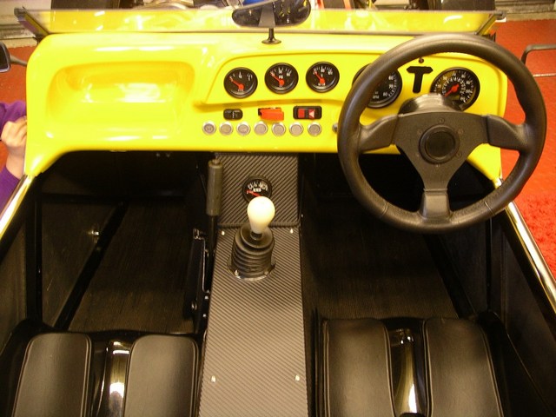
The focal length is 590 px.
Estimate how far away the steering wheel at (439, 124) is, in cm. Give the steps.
Edge pixels: (336, 132), (546, 132)
Actual span ≈ 33.6 cm
Span in pixels = 546 - 336 = 210 px
Distance = focal length × actual span / span in pixels = 590 × 33.6 / 210 = 94.4 cm
